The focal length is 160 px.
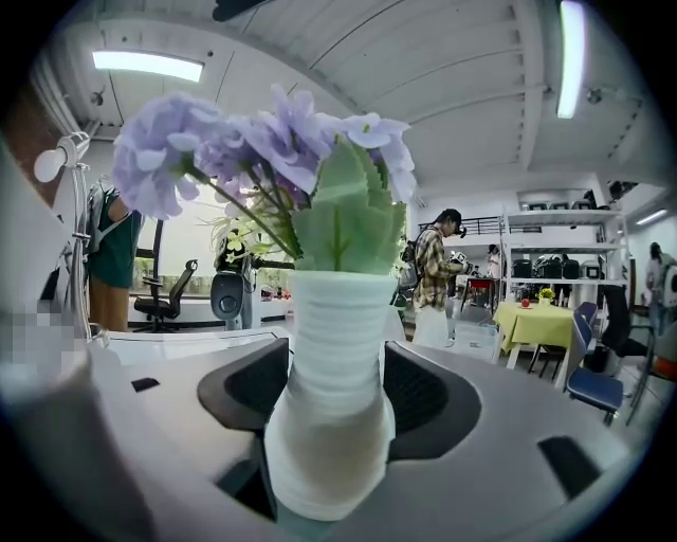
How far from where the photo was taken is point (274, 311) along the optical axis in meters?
2.666

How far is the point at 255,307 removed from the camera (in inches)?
86.68

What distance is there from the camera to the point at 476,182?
6.810ft

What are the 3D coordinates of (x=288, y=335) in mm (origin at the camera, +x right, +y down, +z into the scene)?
(-160, 218, 481)

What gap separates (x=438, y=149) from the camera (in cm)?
183.6

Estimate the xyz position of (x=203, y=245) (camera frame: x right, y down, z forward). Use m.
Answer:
(-2.290, -0.384, 2.250)

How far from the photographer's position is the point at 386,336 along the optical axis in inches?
25.59

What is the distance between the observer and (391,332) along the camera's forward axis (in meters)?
0.670

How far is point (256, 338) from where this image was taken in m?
0.421

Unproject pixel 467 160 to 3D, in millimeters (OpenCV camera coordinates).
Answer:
(2081, -1728, 1866)

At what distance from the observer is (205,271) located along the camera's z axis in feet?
7.539

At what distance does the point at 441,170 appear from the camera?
2.305 m
